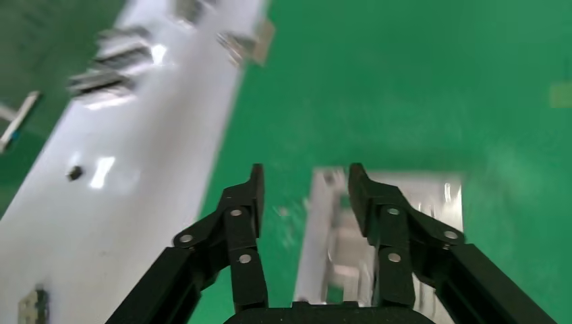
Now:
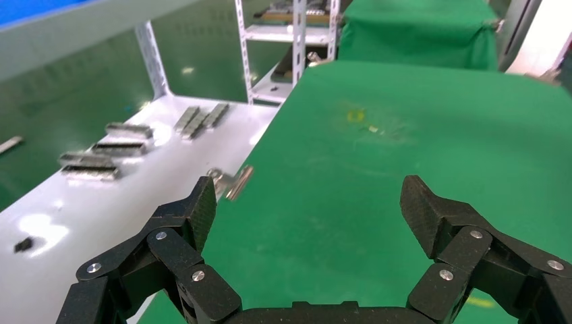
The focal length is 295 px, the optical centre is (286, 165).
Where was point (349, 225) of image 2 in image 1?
[411, 50]
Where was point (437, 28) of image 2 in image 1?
out of view
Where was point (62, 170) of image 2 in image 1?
[75, 96]
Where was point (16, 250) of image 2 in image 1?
[71, 179]
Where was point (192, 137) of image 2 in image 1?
[190, 20]
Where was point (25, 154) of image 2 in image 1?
[48, 106]
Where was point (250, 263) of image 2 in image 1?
[303, 123]
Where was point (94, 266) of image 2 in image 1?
on the gripper
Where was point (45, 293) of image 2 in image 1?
[113, 209]
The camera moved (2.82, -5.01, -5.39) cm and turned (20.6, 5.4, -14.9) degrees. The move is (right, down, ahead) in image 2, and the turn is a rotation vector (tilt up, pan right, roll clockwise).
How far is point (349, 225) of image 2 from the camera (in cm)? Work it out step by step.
Same point in image 1: (411, 50)
Lens distortion: small
With the camera's turn undone = (411, 50) rotated by (-20.6, -5.4, 14.9) degrees = (384, 191)
Shift in x = 384 - 349 = 35 px
Pixels from centre = 384 - 286 = 98 px
Depth = (focal length · move right - pixels from centre · move ahead) / shift = (295 · 2.82 - 98 · (-5.39)) / 35 = (831.9 - (-528.22)) / 35 = 1360.12 / 35 = 38.9 cm
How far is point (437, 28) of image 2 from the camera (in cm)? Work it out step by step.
Same point in image 1: out of view, so can't triangulate
Estimated depth ≈ 110.9 cm
